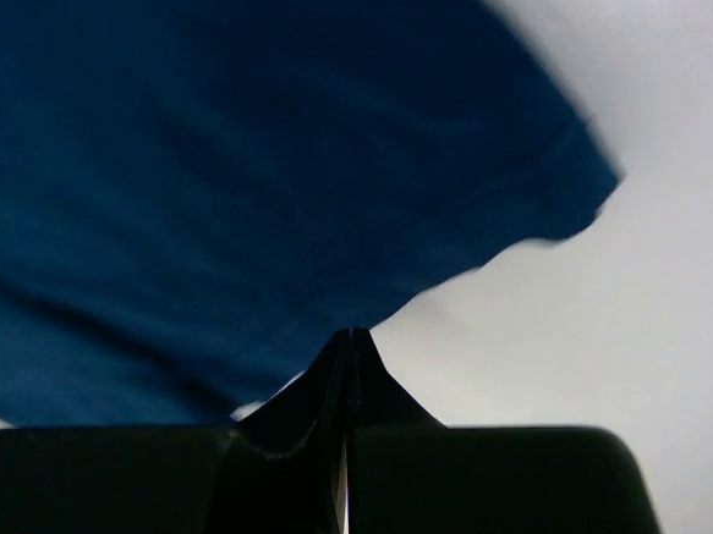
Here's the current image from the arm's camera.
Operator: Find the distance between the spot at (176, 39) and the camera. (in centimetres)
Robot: 11.8 centimetres.
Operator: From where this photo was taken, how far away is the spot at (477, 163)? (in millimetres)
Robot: 132 millimetres.
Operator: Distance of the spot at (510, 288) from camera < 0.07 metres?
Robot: Nope.
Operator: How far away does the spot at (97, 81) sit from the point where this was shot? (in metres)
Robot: 0.128 metres.
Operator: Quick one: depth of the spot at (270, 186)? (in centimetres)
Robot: 14.4 centimetres.
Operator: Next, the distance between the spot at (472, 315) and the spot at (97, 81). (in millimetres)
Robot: 139 millimetres.
